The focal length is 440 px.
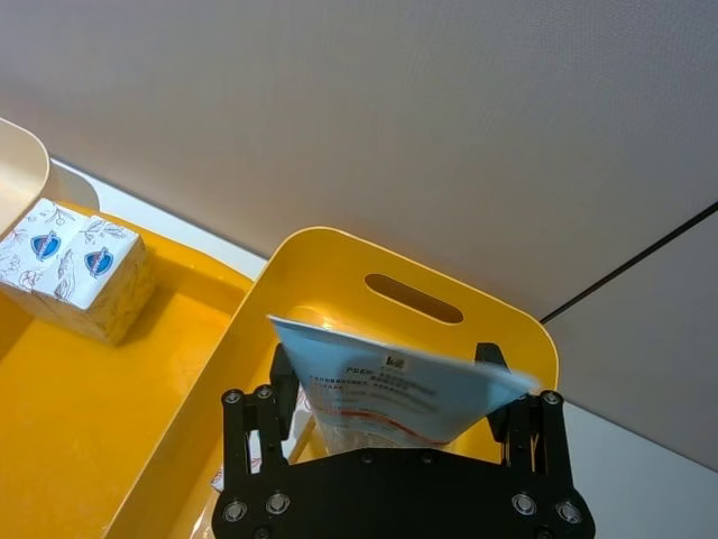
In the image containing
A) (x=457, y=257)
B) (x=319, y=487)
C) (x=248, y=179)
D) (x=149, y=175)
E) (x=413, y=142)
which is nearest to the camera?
(x=319, y=487)

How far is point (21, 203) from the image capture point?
15.55 inches

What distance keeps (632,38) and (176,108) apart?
0.25 m

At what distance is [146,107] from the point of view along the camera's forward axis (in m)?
0.30

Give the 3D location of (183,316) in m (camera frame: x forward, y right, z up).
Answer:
(0.373, -0.151, -0.039)

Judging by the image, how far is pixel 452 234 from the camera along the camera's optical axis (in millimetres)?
273

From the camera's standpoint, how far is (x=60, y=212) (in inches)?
11.38

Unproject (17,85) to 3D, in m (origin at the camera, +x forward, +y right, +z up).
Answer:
(0.342, -0.269, 0.144)

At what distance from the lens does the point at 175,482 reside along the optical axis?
272 mm

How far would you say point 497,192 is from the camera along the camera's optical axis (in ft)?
0.75

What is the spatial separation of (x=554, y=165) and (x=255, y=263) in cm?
28.6

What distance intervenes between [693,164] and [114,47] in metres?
0.30

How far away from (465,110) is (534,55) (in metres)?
0.04

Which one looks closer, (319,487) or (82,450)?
(319,487)

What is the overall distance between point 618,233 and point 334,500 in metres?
0.19

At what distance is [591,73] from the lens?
16.1 cm

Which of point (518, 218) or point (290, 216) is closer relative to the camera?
point (518, 218)

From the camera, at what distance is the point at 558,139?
0.19 meters

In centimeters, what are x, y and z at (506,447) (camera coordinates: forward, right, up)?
(13.6, 4.5, -5.5)

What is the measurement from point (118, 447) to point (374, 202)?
262 millimetres

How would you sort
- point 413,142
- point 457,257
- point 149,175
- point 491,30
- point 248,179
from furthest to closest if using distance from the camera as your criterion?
point 149,175, point 248,179, point 457,257, point 413,142, point 491,30

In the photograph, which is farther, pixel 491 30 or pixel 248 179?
pixel 248 179

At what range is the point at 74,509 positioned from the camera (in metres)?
0.31
